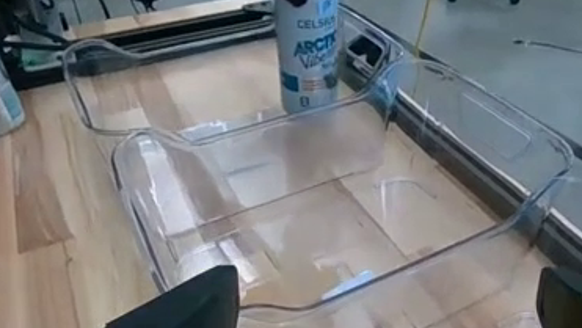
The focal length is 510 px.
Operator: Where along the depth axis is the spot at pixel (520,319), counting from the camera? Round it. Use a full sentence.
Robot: The camera is separated from the spot at pixel (520,319) by 33 cm.
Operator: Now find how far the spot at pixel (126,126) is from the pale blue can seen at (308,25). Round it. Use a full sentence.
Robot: The direct distance between the pale blue can seen at (308,25) and the spot at pixel (126,126) works out to 23 cm.
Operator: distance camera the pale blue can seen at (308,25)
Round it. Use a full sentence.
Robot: The depth of the pale blue can seen at (308,25) is 46 cm.
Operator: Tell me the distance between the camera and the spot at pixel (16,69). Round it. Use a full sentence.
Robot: The scene depth at the spot at pixel (16,69) is 64 cm.
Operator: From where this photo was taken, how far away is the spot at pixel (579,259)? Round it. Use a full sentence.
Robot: The distance from the camera to the spot at pixel (579,259) is 34 cm.
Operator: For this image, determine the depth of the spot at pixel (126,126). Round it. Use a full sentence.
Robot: The z-distance from the camera to the spot at pixel (126,126) is 56 cm.
